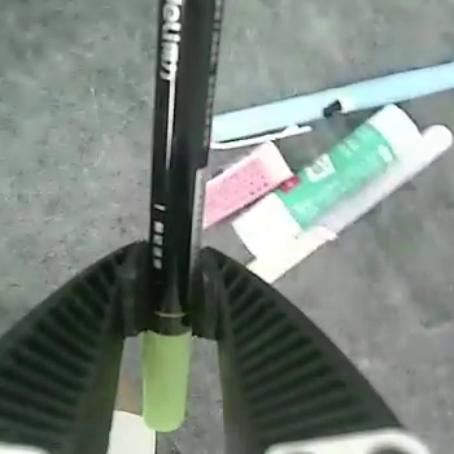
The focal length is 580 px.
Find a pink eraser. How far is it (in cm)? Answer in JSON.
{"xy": [261, 171], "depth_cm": 23.2}
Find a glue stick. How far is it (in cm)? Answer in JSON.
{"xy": [388, 138], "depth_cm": 23.5}
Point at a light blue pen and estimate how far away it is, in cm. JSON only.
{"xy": [275, 119], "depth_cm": 23.8}
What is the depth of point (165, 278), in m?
0.125
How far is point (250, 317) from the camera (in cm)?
10.9
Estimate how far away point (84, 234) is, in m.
0.245
